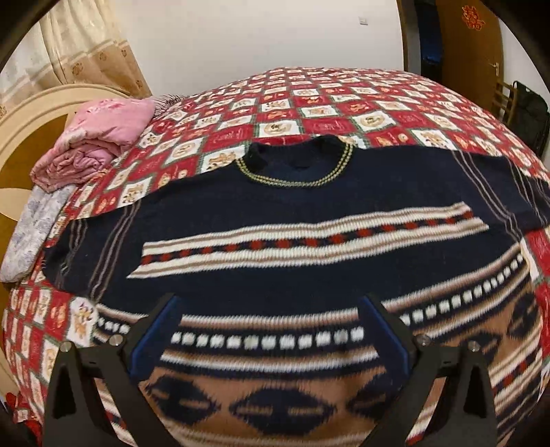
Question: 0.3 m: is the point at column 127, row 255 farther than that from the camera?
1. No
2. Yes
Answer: 1.

